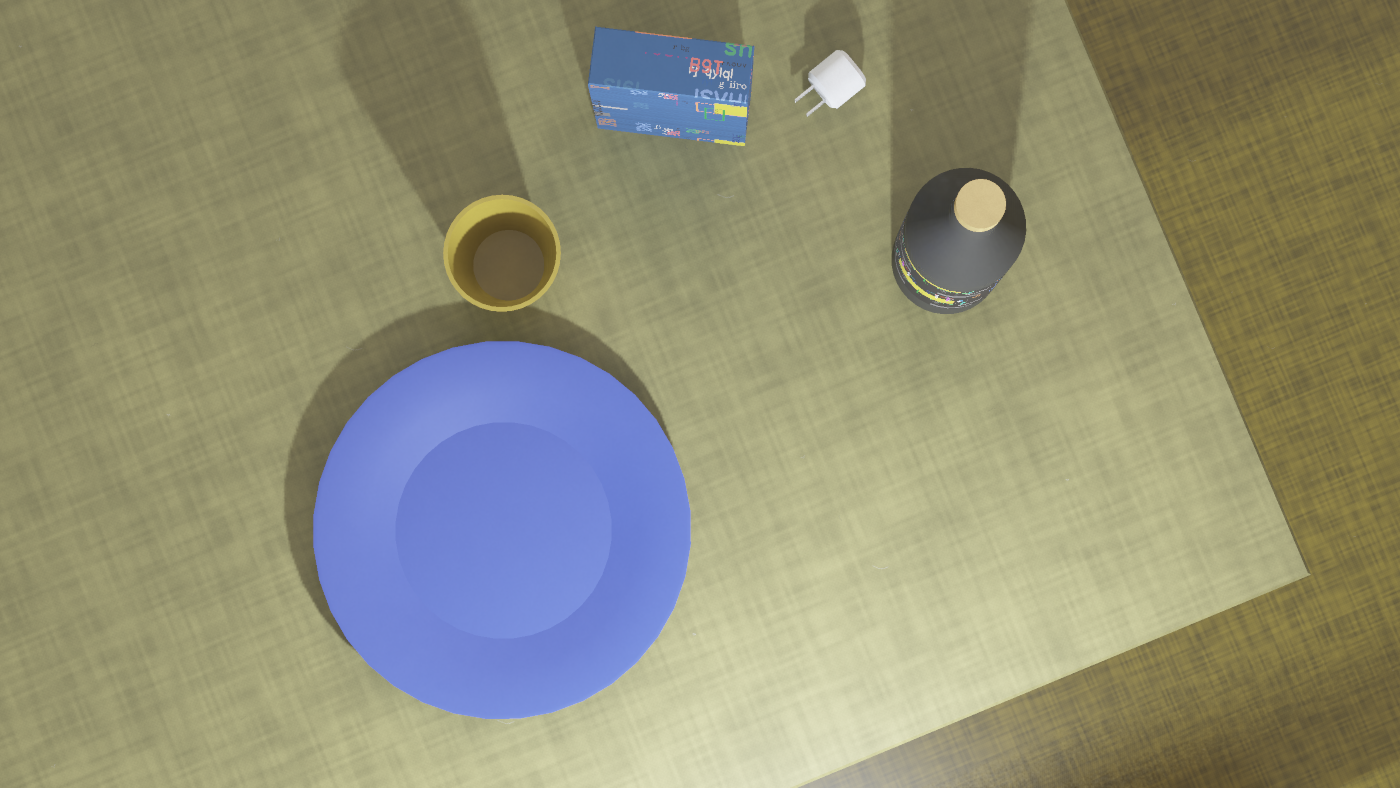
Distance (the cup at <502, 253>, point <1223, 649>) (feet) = 3
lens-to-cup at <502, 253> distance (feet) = 8
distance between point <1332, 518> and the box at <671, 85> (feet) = 4
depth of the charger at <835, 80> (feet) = 8
